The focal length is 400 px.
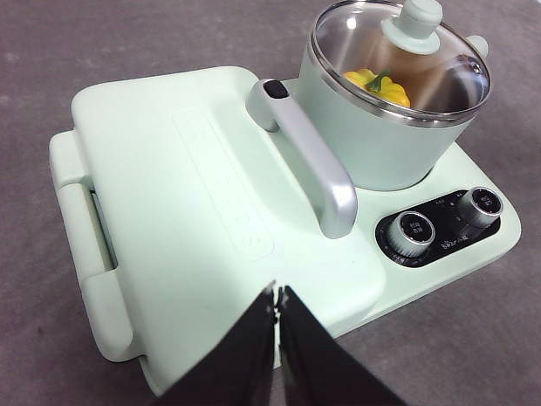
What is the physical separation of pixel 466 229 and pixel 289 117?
19.2 centimetres

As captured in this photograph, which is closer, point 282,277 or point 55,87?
point 282,277

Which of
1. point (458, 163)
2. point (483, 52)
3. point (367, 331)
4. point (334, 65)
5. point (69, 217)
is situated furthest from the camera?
point (483, 52)

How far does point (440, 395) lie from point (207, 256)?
224mm

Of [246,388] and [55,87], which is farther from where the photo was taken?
[55,87]

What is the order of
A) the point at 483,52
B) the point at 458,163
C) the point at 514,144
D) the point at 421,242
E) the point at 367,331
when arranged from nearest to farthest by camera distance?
the point at 421,242 < the point at 367,331 < the point at 458,163 < the point at 483,52 < the point at 514,144

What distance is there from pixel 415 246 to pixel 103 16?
49.1cm

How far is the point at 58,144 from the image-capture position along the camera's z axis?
0.991 feet

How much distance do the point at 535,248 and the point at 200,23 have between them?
509 mm

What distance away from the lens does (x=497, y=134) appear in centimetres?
53.4

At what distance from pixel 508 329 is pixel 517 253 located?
0.309 feet

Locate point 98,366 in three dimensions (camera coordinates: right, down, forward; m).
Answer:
(-0.125, 0.118, 0.291)

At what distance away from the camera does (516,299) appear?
1.260 feet

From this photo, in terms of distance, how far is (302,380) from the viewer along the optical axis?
2.98 inches

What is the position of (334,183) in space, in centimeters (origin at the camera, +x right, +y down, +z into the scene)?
(4.3, -1.3, 26.2)

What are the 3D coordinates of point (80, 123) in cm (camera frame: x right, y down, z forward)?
(-14.5, -6.1, 30.7)

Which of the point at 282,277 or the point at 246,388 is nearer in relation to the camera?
the point at 246,388

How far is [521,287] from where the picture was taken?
39.4 centimetres

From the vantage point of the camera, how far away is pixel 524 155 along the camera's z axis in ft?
1.699

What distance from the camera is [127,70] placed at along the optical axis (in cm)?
47.9

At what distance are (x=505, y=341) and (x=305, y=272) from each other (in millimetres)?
227

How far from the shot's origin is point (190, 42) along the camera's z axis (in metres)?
0.534

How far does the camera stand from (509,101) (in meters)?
0.584
